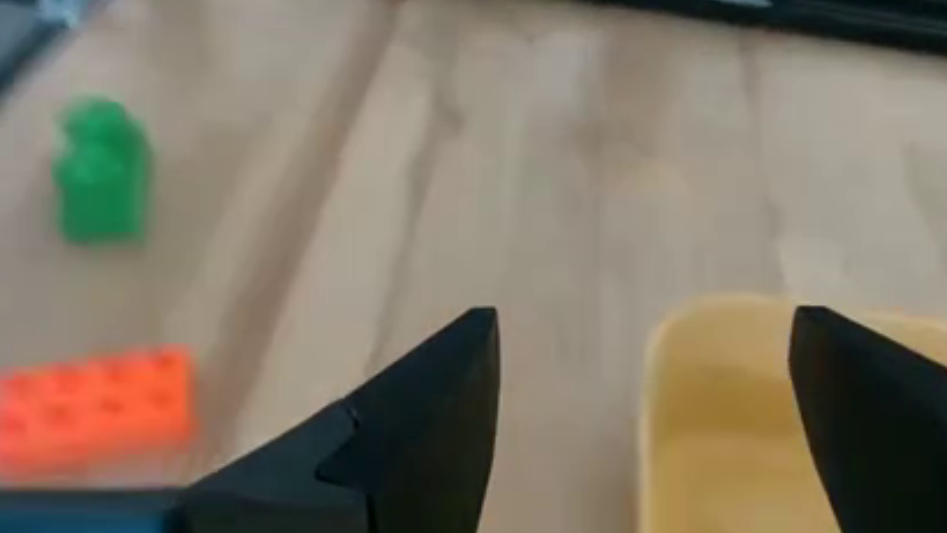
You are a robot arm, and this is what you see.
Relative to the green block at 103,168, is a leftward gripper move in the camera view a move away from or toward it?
toward

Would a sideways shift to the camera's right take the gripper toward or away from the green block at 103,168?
away from

